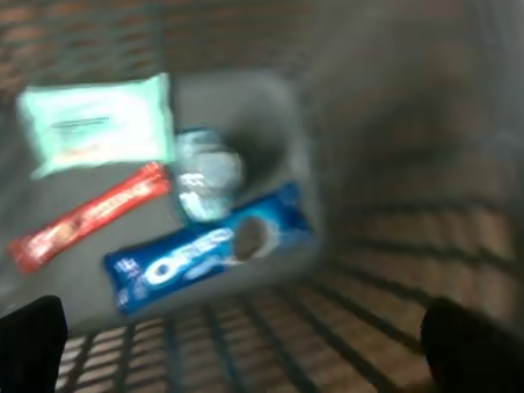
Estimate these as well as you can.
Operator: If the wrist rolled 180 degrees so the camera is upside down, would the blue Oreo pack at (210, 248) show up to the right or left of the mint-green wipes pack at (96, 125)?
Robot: left
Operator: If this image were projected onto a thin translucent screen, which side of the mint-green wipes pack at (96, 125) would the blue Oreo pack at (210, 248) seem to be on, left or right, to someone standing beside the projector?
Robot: right
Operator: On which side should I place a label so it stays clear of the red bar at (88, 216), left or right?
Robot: right
